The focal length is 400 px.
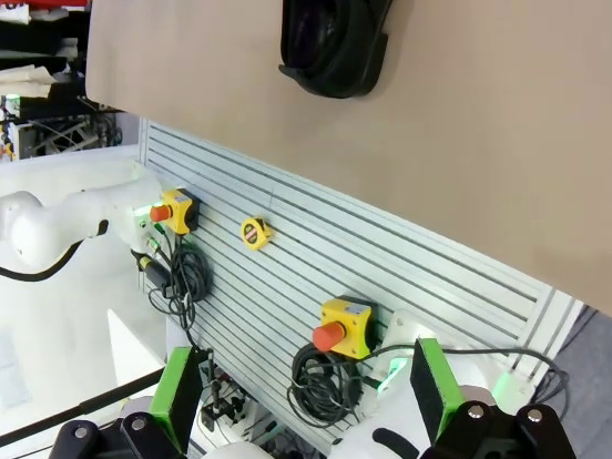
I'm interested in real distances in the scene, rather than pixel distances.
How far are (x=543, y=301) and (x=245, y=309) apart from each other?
0.608 m

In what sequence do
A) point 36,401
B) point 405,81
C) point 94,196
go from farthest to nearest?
1. point 36,401
2. point 94,196
3. point 405,81

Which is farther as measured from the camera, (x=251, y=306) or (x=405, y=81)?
(x=251, y=306)

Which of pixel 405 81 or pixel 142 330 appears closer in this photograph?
pixel 405 81

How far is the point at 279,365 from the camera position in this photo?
0.821 metres

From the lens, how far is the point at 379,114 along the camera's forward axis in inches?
15.84

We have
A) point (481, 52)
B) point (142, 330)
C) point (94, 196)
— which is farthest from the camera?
point (142, 330)

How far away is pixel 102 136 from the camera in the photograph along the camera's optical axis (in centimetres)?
290.7

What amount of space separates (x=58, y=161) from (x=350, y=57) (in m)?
1.863

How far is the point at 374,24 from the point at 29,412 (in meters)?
2.323

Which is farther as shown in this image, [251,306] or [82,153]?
[82,153]

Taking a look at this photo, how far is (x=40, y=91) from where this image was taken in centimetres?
145.9

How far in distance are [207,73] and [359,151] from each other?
290 mm

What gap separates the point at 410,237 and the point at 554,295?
21.8 cm

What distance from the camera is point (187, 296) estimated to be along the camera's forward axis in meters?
0.944

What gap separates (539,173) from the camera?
1.013 ft

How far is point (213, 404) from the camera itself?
0.899 metres

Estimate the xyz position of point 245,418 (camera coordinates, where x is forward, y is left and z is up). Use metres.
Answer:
(0.962, 0.156, -0.491)

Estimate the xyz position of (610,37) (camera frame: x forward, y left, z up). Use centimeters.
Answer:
(23.5, -25.1, 15.9)

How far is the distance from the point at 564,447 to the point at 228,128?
0.553 m

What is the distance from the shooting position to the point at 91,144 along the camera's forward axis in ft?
9.754

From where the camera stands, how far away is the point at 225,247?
0.859 metres

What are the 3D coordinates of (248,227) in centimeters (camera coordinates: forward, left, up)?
(76.3, 10.9, 0.3)
